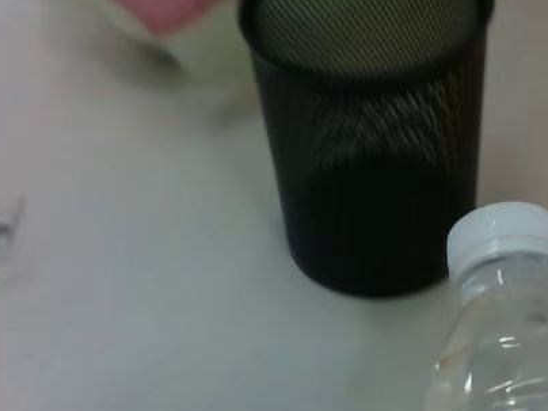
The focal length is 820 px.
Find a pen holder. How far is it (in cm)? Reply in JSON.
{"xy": [368, 147], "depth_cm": 26.4}
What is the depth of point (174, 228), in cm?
35.5
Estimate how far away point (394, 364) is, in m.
0.30
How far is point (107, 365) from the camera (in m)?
0.31
